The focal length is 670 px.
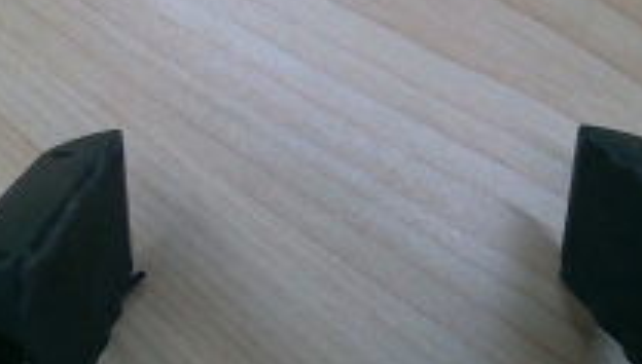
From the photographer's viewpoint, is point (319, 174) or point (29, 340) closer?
point (29, 340)

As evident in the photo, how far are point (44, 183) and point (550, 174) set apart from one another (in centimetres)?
8.1

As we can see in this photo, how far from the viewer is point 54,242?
6.6 centimetres

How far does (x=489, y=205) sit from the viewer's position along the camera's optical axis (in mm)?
112

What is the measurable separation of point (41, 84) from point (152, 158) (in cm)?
2.7

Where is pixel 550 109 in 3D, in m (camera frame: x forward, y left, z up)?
(0.121, -0.041, 0.013)

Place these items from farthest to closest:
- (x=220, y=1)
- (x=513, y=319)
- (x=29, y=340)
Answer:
1. (x=220, y=1)
2. (x=513, y=319)
3. (x=29, y=340)

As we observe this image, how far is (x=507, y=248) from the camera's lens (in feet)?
0.360

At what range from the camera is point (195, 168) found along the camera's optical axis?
113 millimetres

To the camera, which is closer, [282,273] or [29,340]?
[29,340]

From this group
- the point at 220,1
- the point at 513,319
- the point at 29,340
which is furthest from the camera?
the point at 220,1

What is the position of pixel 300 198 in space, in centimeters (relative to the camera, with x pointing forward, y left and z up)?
(11.2, 0.3, -0.3)

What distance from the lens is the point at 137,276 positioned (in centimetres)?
10.6

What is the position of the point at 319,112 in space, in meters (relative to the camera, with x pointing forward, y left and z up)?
(0.119, 0.000, 0.012)

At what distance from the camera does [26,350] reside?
6.2cm

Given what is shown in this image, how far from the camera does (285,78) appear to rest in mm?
121

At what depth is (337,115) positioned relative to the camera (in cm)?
11.9

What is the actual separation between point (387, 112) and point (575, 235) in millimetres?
38

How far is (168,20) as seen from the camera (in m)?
0.126

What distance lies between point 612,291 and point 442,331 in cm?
2.8

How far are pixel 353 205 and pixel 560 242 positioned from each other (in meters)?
0.034

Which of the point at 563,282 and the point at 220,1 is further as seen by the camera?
the point at 220,1

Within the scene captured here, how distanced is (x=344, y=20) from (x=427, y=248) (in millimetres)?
47
